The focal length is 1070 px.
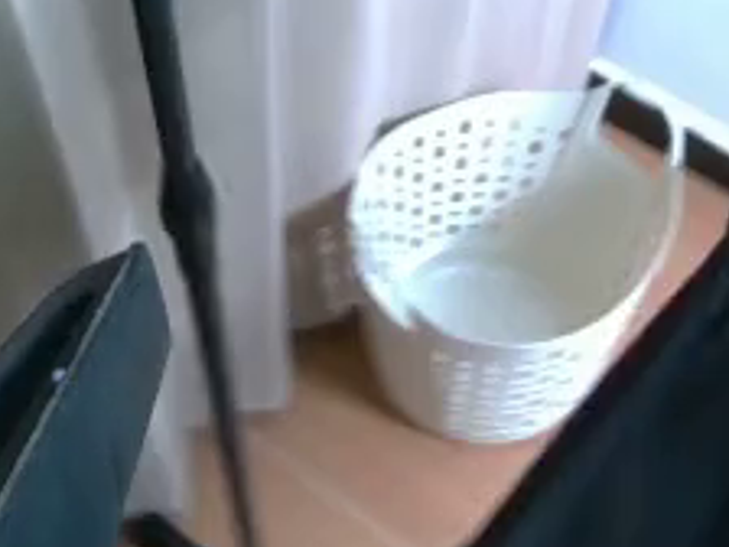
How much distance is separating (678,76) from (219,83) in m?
0.945

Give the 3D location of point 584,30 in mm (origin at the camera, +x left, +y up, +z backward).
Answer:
(-335, 367, -1594)

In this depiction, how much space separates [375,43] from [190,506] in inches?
25.17

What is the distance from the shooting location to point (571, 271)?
5.008ft

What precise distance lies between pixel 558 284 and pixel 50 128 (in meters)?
0.907

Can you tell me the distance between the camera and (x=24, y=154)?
31.37 inches

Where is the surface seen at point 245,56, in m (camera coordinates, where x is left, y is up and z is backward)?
(0.100, 0.188, -0.950)

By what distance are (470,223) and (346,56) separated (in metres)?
0.507

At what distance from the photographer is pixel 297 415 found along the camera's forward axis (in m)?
1.463

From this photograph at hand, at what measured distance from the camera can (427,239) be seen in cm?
146.8

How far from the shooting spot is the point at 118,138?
32.97 inches

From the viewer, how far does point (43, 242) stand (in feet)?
2.857

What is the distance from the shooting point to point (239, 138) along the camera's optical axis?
1020 millimetres

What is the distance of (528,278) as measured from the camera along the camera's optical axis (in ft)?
5.009

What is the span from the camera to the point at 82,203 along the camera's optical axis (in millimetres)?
861

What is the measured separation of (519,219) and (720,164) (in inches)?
17.26

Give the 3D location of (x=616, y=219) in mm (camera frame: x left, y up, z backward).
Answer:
(-356, 76, -1466)
